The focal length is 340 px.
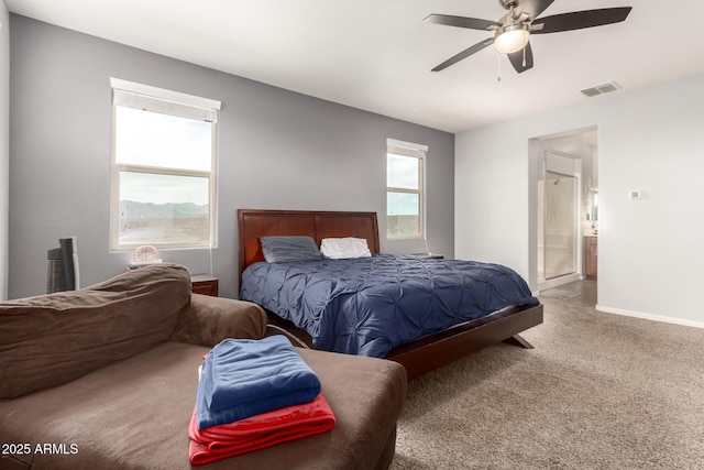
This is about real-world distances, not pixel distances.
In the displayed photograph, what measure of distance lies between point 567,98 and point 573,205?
3.00 meters

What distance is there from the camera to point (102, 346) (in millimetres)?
1334

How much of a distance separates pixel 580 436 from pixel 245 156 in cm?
369

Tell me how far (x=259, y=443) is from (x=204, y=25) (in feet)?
10.2

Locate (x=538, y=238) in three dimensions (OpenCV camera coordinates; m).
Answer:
(3.15, 0.06, 5.70)

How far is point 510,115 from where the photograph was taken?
198 inches

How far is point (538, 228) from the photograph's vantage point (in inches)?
223

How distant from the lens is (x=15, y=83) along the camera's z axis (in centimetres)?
264

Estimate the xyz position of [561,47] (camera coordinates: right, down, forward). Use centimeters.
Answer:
(192, -171, 309)

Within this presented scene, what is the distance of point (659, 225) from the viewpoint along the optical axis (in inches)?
153

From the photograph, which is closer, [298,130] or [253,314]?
[253,314]

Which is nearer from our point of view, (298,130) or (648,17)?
(648,17)

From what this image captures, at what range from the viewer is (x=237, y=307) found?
5.49 ft

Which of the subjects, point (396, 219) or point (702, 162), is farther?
point (396, 219)

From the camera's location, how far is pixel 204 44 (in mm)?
3076

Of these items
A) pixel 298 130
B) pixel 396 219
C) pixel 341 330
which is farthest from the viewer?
pixel 396 219

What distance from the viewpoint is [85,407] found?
1038mm

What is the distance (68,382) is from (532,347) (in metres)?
3.25

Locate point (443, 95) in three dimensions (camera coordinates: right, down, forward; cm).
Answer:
(116, -176, 425)

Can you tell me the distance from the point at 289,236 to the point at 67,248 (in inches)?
91.9

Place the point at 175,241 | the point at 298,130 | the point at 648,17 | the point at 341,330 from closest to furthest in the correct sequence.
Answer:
the point at 341,330
the point at 648,17
the point at 175,241
the point at 298,130

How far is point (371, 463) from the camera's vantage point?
96 cm

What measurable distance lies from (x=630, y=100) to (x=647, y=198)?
1.22 m
